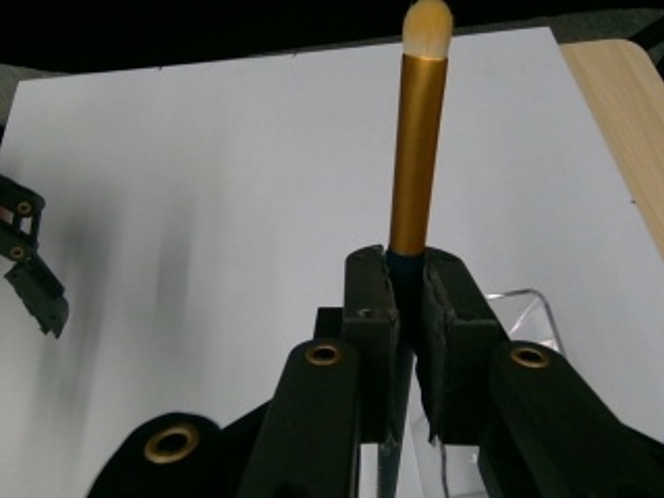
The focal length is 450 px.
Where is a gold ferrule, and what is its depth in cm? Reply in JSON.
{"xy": [424, 71], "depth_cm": 7.1}
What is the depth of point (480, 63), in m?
0.417
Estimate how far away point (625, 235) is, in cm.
33.7
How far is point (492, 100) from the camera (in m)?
0.397
